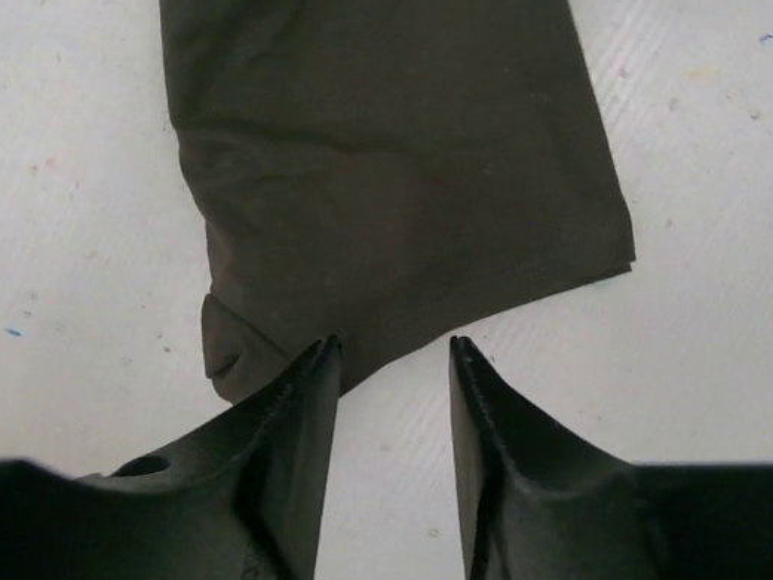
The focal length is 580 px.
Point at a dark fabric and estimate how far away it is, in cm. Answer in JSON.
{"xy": [396, 162], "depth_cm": 22.7}
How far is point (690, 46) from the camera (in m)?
0.236
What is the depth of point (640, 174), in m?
0.243
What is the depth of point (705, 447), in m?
0.263
